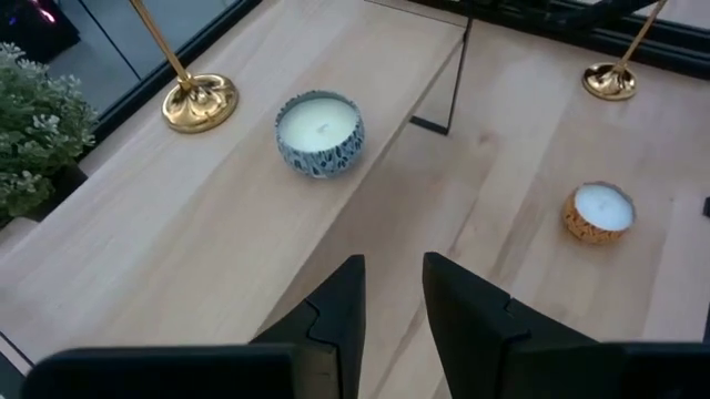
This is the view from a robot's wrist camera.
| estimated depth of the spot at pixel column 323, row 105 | 262 mm |
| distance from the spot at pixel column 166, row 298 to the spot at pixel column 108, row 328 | 39 mm |
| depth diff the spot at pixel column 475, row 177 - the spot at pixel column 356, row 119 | 178 mm |
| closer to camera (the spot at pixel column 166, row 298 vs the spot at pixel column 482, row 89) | the spot at pixel column 166, row 298 |
